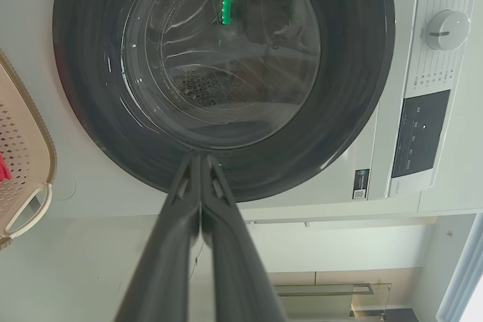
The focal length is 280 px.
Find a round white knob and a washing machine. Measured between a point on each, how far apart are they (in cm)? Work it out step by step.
Round white knob: pixel (449, 26), depth ≈ 34.0 cm
Washing machine: pixel (248, 40), depth ≈ 42.9 cm
Offset in the image plane ≈ 24.1 cm
Depth offset = 42.9 - 34.0 = 8.9 cm
Total distance = √(offset in the image plane² + depth offset²) = √(24.1² + 8.9²) = 25.7 cm
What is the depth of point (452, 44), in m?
0.349
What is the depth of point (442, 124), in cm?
41.4
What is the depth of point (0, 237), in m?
0.344
